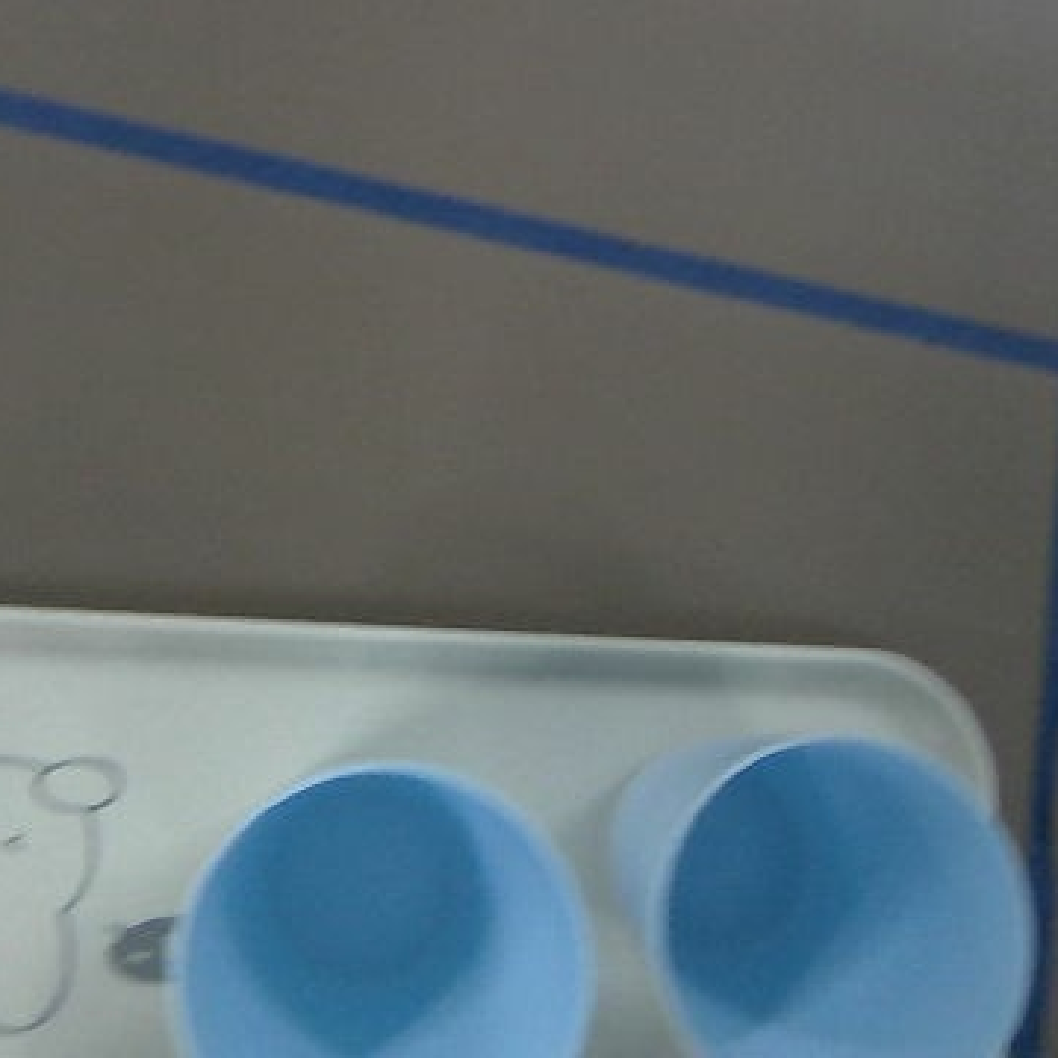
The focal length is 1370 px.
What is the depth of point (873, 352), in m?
0.363
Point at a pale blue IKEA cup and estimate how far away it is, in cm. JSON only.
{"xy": [390, 918], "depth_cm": 31.5}
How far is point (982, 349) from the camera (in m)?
0.368
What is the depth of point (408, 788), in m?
0.317
